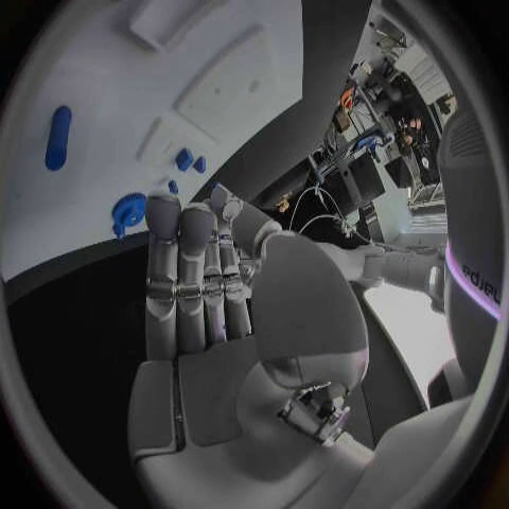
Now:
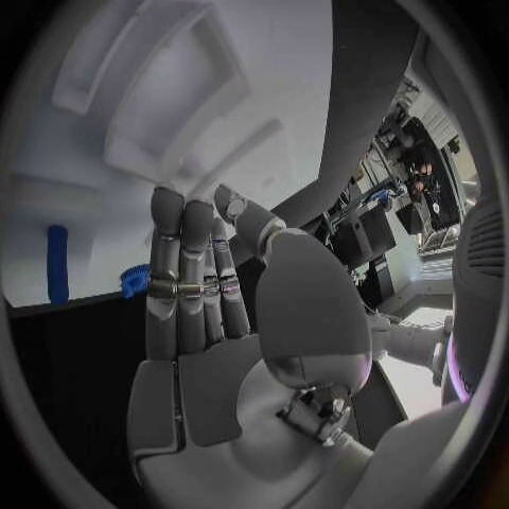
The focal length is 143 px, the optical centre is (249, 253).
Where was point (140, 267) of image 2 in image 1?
[134, 195]
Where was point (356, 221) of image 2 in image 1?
[345, 168]
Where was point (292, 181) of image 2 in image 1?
[276, 95]
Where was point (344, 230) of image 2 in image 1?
[333, 180]
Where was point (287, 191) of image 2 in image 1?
[273, 108]
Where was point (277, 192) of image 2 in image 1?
[263, 106]
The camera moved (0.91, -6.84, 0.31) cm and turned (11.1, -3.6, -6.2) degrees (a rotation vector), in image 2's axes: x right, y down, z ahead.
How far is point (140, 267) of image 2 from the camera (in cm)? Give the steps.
Same point in image 1: (134, 195)
Lens distortion: too large to triangulate
Depth by eye ≈ 17.6 cm
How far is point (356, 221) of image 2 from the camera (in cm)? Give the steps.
Same point in image 1: (345, 168)
Lens distortion: too large to triangulate
Depth by eye ≈ 92.1 cm
